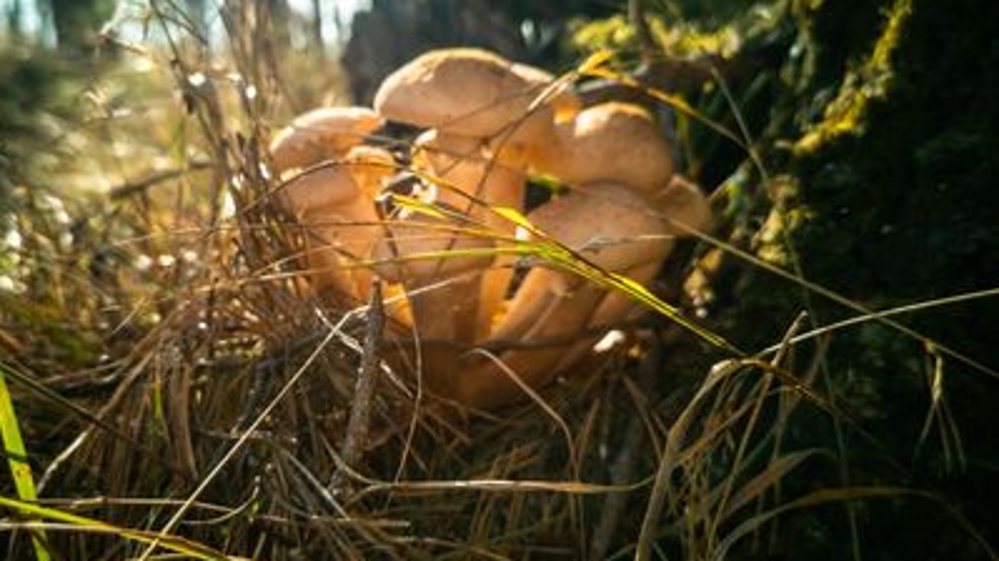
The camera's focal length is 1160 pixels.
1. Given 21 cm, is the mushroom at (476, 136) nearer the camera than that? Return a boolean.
False
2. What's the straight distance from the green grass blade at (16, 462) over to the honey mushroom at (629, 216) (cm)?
17.3 cm
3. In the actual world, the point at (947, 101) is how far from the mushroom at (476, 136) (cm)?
12.5 cm
